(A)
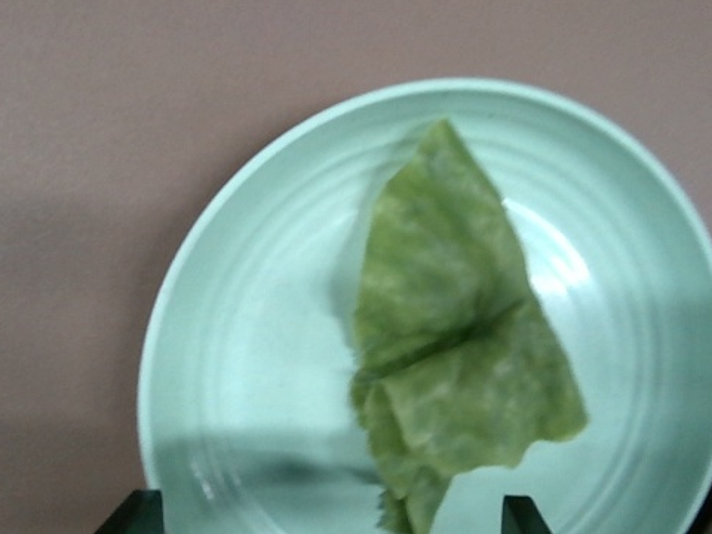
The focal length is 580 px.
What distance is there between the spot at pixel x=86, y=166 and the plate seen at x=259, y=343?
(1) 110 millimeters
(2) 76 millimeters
2
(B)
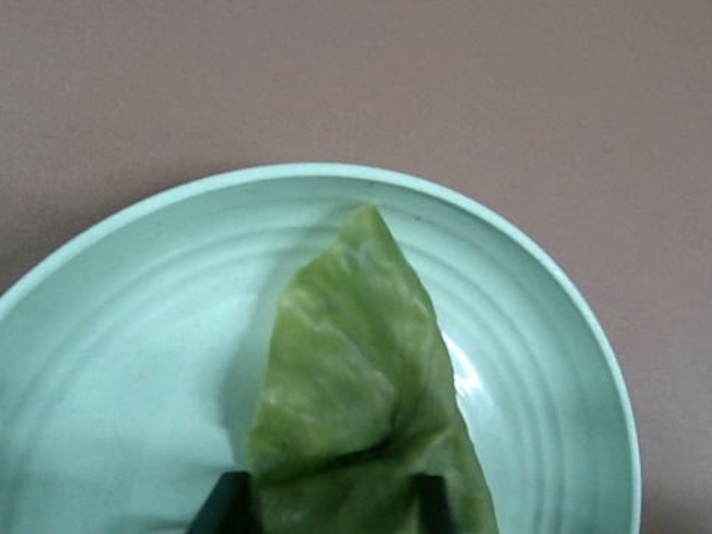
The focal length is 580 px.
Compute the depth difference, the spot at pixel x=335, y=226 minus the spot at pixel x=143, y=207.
31 millimeters
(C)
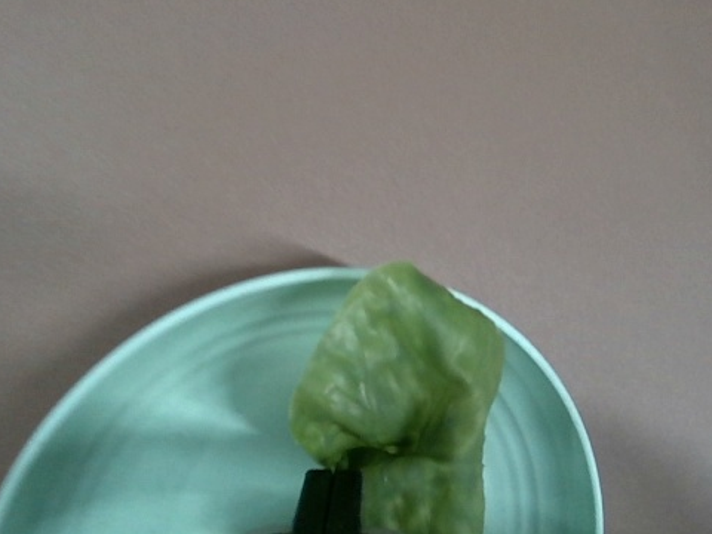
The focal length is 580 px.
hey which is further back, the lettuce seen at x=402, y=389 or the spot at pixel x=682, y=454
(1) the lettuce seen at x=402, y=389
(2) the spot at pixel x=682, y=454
2
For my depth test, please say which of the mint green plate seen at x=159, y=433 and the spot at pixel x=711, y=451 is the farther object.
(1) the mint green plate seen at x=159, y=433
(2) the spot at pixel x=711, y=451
2
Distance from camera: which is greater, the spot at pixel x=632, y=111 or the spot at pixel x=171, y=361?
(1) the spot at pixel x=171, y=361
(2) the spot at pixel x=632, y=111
2
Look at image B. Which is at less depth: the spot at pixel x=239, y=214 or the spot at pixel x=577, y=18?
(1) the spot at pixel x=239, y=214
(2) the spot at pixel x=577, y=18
1
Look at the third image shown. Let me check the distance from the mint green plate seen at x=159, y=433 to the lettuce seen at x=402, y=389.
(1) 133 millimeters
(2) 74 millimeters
2
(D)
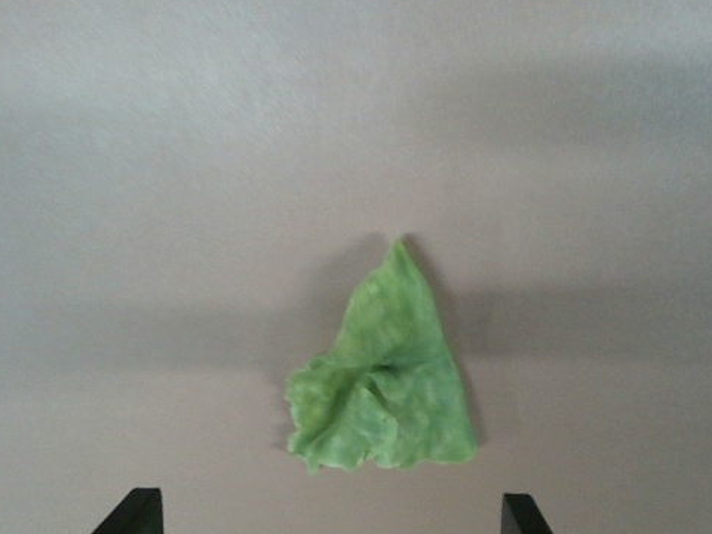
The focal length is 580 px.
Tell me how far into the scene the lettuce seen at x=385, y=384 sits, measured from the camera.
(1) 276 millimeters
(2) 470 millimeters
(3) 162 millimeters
1
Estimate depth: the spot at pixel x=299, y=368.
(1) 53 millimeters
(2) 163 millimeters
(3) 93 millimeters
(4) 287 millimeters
4
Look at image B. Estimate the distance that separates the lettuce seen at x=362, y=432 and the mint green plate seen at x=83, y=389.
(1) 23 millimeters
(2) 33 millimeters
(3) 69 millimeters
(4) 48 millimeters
3
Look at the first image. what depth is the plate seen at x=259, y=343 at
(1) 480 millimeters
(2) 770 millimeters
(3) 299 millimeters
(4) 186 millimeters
4
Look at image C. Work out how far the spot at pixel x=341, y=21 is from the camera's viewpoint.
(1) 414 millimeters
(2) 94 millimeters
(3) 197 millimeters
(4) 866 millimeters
3
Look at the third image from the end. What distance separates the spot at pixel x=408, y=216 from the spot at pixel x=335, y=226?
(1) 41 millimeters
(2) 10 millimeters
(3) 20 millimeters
3
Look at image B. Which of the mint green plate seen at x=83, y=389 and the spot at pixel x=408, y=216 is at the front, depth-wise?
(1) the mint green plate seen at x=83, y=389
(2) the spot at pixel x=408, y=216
1
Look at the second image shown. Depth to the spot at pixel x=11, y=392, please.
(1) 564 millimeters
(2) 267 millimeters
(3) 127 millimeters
3
